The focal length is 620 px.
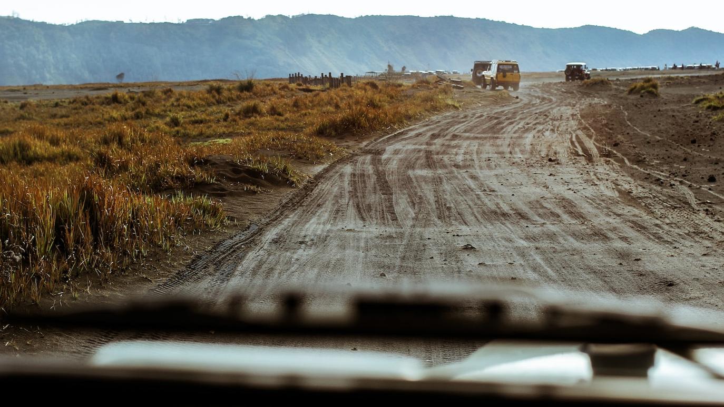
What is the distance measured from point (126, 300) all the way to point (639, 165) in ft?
33.9

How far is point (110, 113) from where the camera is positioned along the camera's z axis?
3041cm

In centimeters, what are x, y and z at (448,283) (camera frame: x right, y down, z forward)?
(77, 71, 553)

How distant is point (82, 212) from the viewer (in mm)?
6160

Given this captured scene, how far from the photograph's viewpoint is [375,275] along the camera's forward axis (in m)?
5.82

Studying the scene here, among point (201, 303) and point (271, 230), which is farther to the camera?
point (271, 230)

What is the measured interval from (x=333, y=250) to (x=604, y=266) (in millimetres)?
2757

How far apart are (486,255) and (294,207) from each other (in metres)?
3.56

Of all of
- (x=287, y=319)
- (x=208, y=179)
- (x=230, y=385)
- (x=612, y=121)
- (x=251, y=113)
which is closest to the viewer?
(x=230, y=385)

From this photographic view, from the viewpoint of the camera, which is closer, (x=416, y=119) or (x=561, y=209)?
(x=561, y=209)

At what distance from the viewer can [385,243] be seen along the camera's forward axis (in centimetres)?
701

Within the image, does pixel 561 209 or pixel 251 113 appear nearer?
pixel 561 209

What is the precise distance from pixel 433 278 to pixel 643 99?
3154 centimetres

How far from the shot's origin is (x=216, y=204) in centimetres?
826

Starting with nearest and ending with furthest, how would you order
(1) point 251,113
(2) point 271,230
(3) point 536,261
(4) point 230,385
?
(4) point 230,385, (3) point 536,261, (2) point 271,230, (1) point 251,113

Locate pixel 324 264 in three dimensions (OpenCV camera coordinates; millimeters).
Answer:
(-378, 613, 6219)

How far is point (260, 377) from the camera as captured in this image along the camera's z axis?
11.7 feet

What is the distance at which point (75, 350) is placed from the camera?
4031 millimetres

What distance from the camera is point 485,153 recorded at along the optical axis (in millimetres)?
14453

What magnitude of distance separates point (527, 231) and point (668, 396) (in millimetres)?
4225

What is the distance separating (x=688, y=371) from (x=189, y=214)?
5706 millimetres

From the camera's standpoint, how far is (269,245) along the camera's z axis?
698cm

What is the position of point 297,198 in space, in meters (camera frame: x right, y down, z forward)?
(-1.02, -0.08, 9.80)
